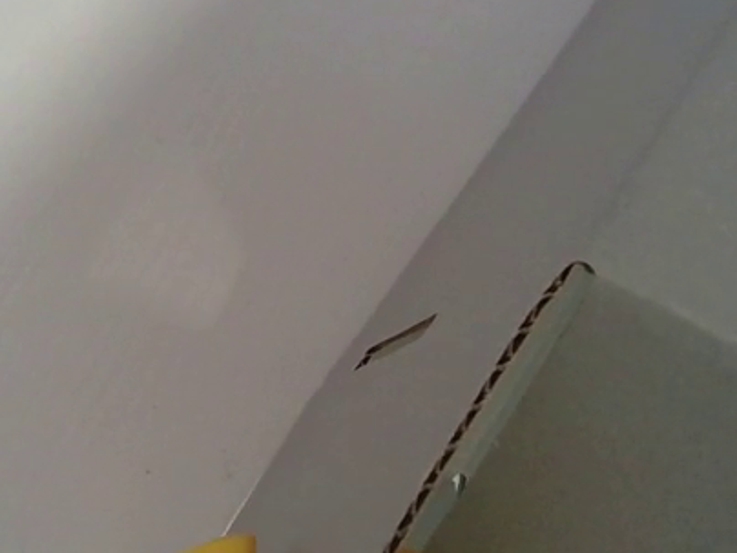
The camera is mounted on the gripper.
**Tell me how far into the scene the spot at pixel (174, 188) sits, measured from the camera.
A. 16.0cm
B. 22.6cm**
A

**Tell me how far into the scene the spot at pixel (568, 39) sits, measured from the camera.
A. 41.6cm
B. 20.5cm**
B

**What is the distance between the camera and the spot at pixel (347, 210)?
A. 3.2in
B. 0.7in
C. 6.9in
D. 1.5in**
C

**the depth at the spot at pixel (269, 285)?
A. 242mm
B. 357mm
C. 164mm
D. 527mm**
C

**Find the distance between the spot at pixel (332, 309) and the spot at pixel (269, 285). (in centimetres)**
1.6cm

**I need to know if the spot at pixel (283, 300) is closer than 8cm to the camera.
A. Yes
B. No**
B

